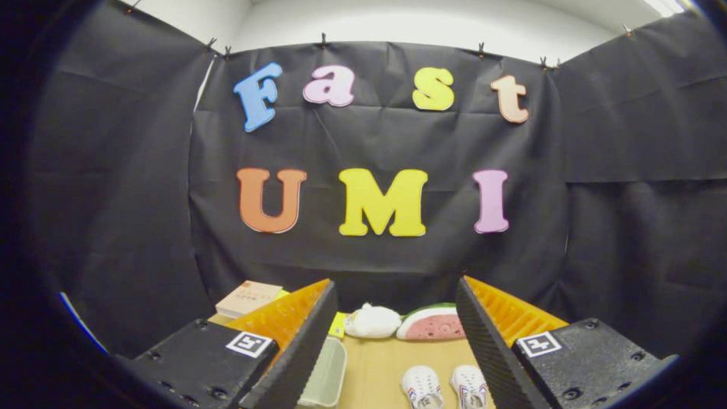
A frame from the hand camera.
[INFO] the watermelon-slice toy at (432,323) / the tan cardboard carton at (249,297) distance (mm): 585
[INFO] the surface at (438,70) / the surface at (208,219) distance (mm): 1249
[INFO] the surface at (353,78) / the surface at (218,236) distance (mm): 975
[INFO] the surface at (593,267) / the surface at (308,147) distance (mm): 1331
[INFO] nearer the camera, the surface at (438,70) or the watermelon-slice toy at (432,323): watermelon-slice toy at (432,323)
